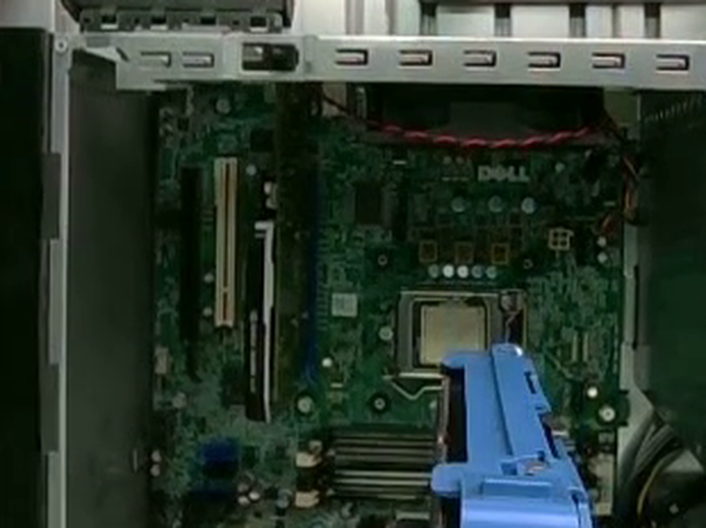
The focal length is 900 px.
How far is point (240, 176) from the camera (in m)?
0.463
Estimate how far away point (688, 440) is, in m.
0.352
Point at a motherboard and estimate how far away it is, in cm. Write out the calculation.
Position in the image: (347, 244)
Edges: (155, 329), (622, 344)
Apparent span = √((622 − 155)² + (344 − 329)²) = 467 px
Real span ≈ 24.4 cm
Depth = focal length × real span ÷ apparent span = 900 × 24.4 ÷ 467 = 47.0 cm
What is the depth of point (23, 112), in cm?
31.4
